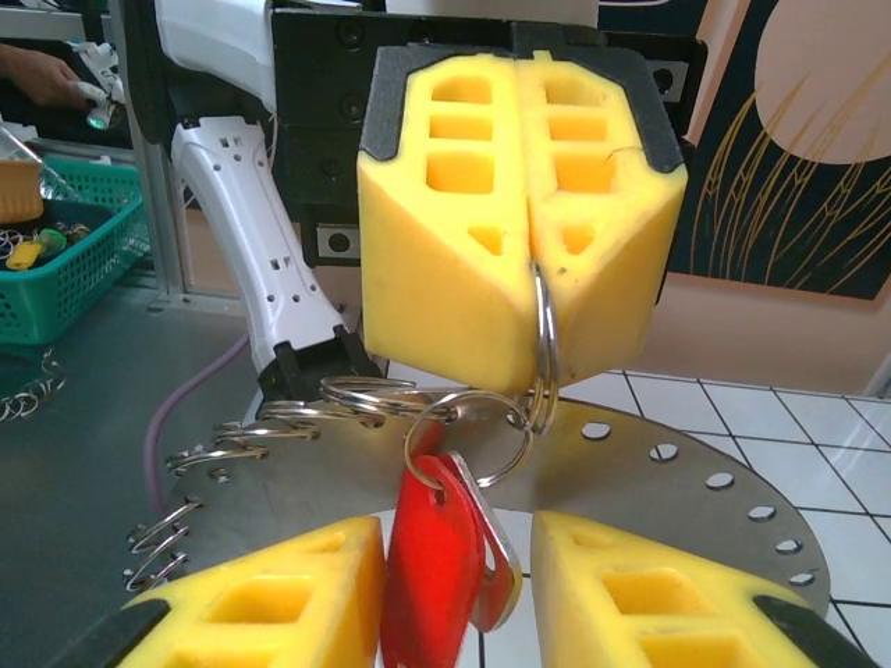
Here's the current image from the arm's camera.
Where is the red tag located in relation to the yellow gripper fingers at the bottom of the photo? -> The red tag is between the two yellow gripper fingers at the bottom.
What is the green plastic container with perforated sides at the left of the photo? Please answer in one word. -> Basket
fingertips—the spot at (435,564) distance in centimetres? Number only. -> 1.0
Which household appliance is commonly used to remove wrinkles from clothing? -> An iron.
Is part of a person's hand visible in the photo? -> Yes, at the upper left.
